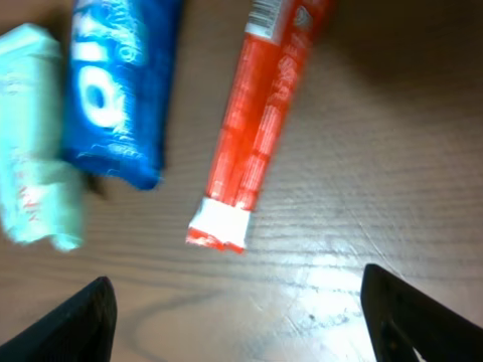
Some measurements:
Prompt: Which side edge of the image does the red snack bar wrapper manage to be nearer to than the packet at pixel (9, 69), right or left?
Response: Right

Prompt: Which half of a mirrored copy of this photo contains the blue pack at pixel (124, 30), left or right?
Response: Right

Prompt: Which way, rightward or leftward in the camera's view, must the blue pack be slid to knock into the packet at pixel (9, 69)?
Response: Leftward

